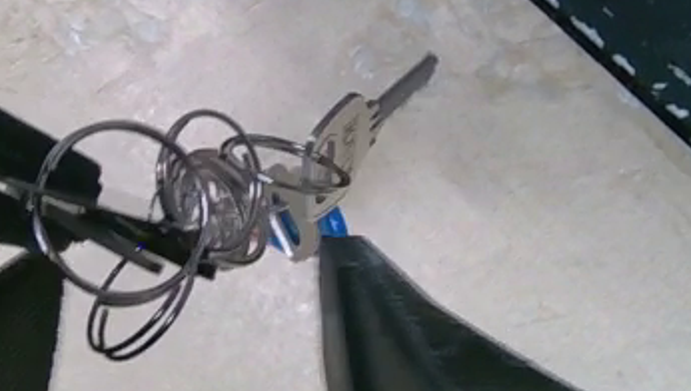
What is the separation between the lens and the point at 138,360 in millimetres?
340

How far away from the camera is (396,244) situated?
30.1cm

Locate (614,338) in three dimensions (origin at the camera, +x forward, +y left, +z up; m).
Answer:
(0.282, -0.082, -0.043)

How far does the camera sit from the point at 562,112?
28.0 centimetres

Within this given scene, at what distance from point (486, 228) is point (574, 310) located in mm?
37

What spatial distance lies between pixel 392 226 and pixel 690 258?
0.302 ft

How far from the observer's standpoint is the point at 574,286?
0.933 feet

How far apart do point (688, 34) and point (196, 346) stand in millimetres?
202

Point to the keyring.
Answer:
(92,210)

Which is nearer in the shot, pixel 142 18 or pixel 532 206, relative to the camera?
pixel 532 206

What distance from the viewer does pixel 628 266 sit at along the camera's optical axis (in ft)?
0.913

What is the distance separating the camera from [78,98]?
13.37 inches

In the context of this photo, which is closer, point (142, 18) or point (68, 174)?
point (68, 174)

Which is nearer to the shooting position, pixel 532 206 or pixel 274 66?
pixel 532 206

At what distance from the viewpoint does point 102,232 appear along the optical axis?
0.118 meters

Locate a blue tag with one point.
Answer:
(322,222)

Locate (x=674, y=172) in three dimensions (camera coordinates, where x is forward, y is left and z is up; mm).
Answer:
(272, -98, 8)

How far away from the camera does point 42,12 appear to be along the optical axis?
0.342m

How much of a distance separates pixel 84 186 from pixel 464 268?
19.3 centimetres

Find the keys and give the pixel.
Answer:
(344, 134)
